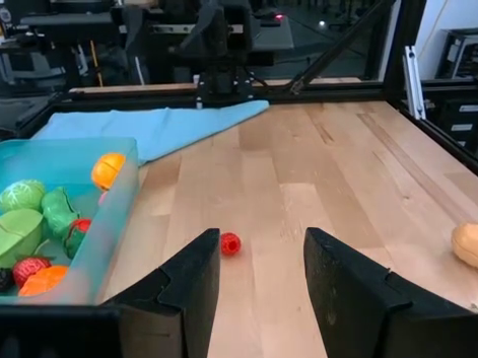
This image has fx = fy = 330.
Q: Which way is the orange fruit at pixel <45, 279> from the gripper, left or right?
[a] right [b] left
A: b
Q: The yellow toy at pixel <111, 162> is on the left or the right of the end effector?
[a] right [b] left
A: b
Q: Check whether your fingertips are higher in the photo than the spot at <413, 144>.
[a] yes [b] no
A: b
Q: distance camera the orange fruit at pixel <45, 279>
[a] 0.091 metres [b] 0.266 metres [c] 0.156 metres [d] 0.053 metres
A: b
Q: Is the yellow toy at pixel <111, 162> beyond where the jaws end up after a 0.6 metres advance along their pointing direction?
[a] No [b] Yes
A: a
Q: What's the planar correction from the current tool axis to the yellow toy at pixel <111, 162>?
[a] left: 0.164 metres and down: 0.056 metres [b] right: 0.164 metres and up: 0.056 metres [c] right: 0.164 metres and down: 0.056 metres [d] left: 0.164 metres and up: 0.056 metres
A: a
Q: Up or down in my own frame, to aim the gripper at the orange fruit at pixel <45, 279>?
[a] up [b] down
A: b
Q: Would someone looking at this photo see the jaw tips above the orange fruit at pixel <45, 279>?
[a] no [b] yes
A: b
